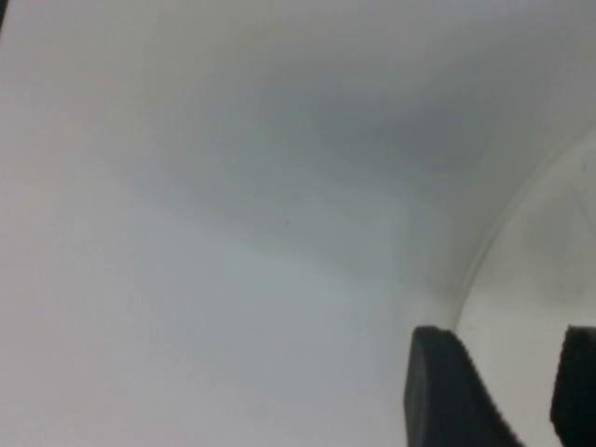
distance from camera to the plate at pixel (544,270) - 0.16 meters
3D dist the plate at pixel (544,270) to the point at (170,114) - 0.11 meters
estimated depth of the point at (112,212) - 0.15 meters
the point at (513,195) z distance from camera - 0.16 meters
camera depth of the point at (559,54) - 0.16 meters
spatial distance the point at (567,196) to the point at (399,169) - 0.05 meters
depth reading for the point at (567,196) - 0.16 meters
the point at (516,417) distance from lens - 0.16 meters
